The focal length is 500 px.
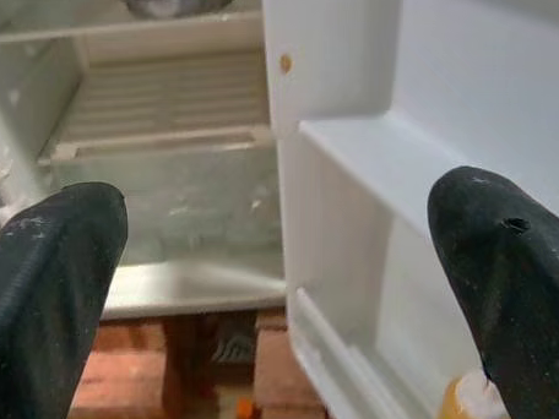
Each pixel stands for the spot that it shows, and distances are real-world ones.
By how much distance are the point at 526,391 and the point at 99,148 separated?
68.0 centimetres

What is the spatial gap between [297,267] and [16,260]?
0.510 metres

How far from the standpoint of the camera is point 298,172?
481 mm

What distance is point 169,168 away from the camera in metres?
0.721

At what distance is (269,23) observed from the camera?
15.50 inches

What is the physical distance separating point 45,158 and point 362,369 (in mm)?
485

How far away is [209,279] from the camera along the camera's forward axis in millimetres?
788

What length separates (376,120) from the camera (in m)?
0.410

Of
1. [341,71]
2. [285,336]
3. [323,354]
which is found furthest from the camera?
[285,336]

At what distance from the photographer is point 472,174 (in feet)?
0.319

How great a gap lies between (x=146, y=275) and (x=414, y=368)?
474 millimetres

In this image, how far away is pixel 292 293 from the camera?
587 millimetres

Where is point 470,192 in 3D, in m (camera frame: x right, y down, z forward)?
(0.034, -0.003, 0.092)

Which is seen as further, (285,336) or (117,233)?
(285,336)

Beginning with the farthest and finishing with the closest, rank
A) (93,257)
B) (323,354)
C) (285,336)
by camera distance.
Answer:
1. (285,336)
2. (323,354)
3. (93,257)

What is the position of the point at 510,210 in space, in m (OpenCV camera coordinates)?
(0.036, 0.000, 0.081)

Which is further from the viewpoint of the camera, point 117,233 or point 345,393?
point 345,393

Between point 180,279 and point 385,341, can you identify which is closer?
point 385,341

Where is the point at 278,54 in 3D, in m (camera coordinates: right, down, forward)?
(-0.001, -0.129, 0.409)

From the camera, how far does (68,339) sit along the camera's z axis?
0.240ft

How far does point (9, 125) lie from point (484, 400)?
61.7cm

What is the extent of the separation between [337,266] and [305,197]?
103 millimetres

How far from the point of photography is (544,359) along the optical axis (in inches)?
2.84
